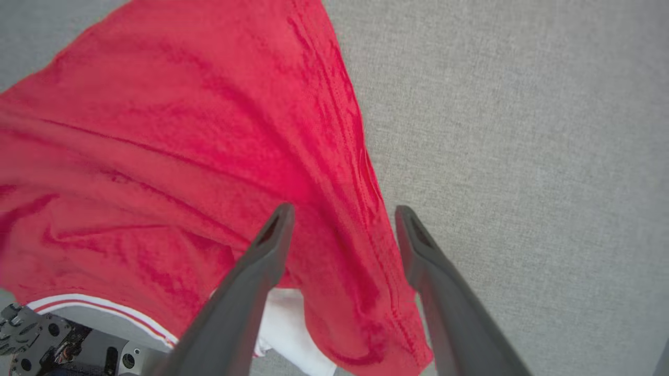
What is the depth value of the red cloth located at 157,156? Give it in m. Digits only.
0.180
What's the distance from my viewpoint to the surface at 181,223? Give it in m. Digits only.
0.180
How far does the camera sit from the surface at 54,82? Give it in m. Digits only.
0.184
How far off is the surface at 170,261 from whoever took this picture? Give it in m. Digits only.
0.188
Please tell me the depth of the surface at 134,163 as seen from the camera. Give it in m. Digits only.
0.178
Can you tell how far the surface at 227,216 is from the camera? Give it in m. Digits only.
0.176
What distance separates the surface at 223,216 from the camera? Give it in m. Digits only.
0.176
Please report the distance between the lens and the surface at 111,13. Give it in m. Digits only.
0.181
